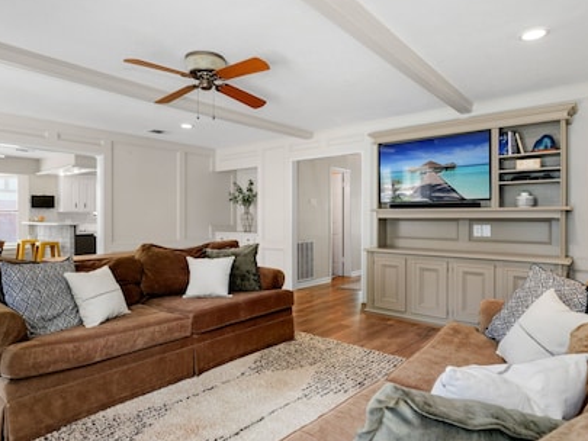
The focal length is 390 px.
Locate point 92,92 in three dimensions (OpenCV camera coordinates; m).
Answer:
(-2.01, -1.28, 3.83)

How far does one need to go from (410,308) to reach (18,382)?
374 centimetres

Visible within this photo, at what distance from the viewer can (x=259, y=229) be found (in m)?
6.61

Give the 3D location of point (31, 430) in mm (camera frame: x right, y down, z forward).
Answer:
(-1401, 1117, 2065)

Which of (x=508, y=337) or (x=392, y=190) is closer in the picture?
(x=508, y=337)

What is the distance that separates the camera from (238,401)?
251 cm

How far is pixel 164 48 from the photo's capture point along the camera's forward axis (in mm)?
2828

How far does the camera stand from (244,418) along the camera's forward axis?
230cm

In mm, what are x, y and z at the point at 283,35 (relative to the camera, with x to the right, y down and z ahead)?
(-72, -1272, 2645)

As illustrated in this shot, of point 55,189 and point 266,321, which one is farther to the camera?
point 55,189

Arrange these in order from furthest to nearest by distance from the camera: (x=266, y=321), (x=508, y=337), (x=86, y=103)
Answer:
1. (x=86, y=103)
2. (x=266, y=321)
3. (x=508, y=337)

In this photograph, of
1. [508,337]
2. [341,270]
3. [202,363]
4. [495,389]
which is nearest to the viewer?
[495,389]

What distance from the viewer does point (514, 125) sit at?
4.00 meters

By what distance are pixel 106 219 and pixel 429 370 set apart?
5.12m

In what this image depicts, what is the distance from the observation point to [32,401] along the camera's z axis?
2.08 meters

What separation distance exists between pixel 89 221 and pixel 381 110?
7096 millimetres

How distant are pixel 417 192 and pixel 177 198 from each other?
398 centimetres

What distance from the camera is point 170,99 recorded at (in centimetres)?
336

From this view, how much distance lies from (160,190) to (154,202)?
0.22m

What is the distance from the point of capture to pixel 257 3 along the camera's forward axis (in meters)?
2.25

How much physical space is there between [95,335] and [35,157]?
25.8 feet

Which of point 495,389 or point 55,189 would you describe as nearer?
point 495,389

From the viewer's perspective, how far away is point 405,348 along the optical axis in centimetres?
357
